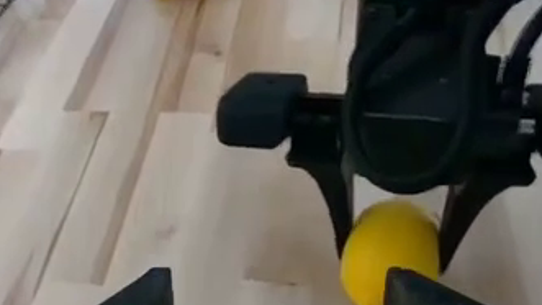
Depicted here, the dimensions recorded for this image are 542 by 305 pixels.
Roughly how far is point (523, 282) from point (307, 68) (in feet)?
0.761

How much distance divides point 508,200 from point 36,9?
47.7cm

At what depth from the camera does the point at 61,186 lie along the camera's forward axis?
0.383 m

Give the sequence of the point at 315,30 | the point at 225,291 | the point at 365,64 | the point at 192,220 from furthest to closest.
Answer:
the point at 315,30 > the point at 192,220 > the point at 225,291 > the point at 365,64

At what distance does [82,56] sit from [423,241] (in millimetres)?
352

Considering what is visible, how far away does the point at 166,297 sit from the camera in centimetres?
9.3

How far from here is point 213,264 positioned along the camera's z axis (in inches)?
13.04

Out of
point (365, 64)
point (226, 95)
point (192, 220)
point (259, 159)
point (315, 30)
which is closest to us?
point (365, 64)

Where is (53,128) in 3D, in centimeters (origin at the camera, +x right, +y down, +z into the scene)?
(-17.8, -1.9, 42.4)

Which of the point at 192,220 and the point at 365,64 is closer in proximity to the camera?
the point at 365,64

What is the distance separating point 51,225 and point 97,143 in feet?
0.258

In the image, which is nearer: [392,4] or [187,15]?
[392,4]

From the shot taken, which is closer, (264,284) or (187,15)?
(264,284)

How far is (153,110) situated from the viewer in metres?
0.430

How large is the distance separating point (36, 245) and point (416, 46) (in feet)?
0.899

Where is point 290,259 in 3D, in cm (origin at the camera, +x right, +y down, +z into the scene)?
(1.2, 6.7, 33.1)

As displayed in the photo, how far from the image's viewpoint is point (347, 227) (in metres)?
0.295

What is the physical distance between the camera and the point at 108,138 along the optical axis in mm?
412

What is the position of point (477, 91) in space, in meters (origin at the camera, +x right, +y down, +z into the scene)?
(0.076, -0.022, 0.204)

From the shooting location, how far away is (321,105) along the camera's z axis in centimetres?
27.1

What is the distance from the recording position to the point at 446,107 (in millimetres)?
207

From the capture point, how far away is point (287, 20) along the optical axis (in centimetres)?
49.6

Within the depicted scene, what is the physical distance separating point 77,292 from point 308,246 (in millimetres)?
150
